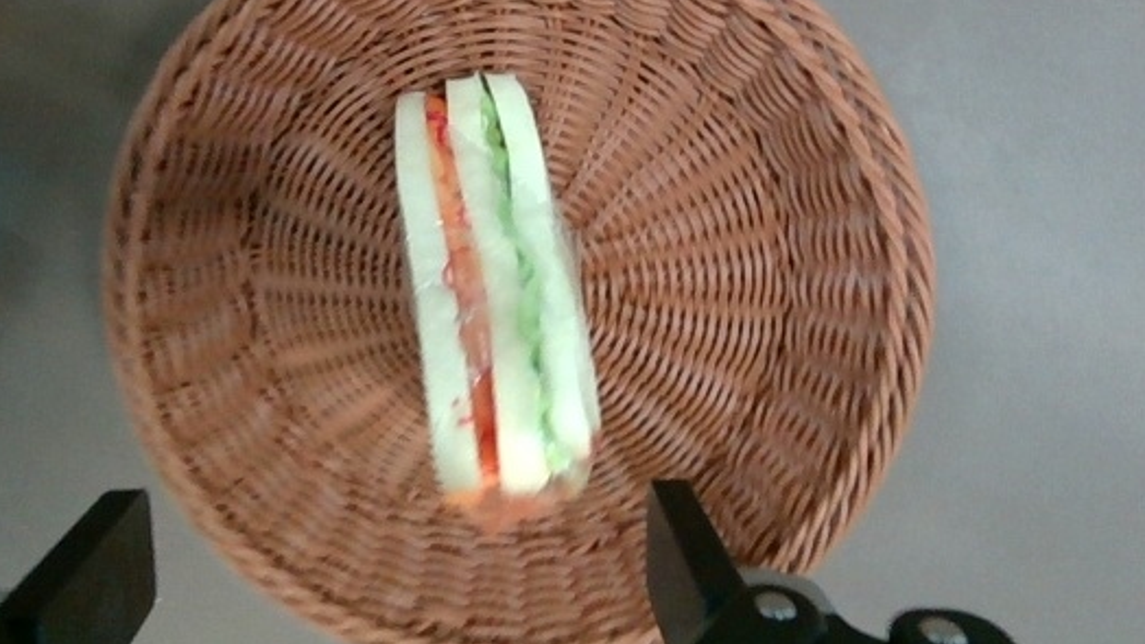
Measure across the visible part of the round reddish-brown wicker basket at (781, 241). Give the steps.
Real size ≈ 28.9 cm
Edges: (163, 470), (870, 75)
Size in the image = √((870 - 163)² + (470 - 75)²) = 810 px
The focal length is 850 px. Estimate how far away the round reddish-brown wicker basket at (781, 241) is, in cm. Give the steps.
Distance = focal length · real size / size in the image = 850 · 28.9 / 810 = 30.3 cm
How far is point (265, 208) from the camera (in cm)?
34.1
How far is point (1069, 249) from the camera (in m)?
0.340
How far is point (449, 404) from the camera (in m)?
0.237
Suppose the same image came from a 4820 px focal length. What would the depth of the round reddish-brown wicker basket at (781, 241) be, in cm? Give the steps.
Distance = focal length · real size / size in the image = 4820 · 28.9 / 810 = 172.0 cm
